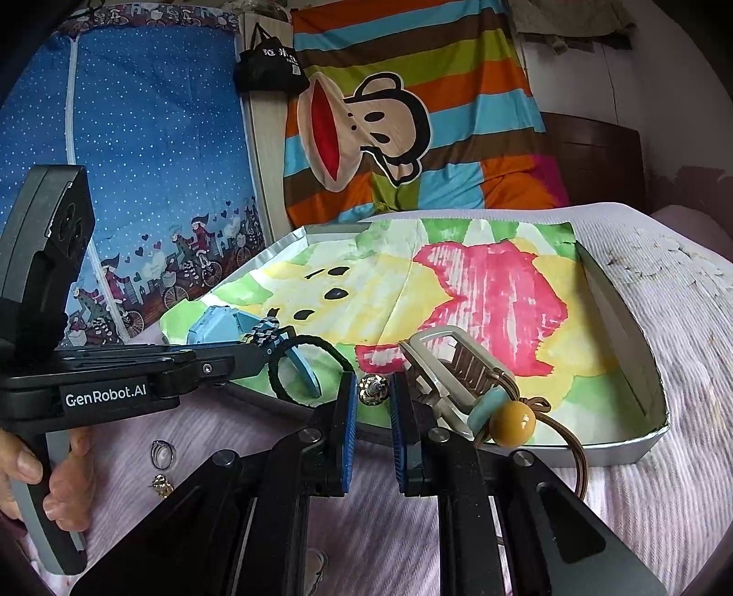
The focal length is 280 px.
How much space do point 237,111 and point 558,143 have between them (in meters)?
1.505

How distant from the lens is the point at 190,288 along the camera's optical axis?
81.2 cm

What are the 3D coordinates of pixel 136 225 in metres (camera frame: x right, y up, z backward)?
(-0.691, 0.250, -0.598)

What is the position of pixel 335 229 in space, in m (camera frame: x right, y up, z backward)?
(-0.042, 0.102, -0.353)

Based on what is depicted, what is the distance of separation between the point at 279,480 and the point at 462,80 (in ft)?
5.123

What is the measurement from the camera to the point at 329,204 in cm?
119.8

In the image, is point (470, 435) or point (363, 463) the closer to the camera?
point (470, 435)

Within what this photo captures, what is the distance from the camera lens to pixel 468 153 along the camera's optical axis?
104.9 centimetres

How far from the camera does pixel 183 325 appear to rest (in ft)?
0.663

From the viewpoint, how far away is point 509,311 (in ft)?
0.683

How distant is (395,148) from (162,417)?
1360mm

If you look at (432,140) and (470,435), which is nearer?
(470,435)

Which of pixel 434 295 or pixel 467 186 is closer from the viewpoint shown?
pixel 434 295

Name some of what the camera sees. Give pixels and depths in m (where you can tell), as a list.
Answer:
- small silver faceted bead [373, 390]
- silver hair clip [450, 360]
- small gold earring [162, 485]: 0.107 m
- yellow bead [511, 424]: 0.085 m
- light blue watch [212, 326]: 0.180 m
- black-and-white braided bracelet [267, 334]

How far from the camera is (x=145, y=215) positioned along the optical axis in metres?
0.622

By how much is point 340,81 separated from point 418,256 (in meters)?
1.407

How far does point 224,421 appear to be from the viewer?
15.1cm

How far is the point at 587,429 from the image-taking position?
107 mm
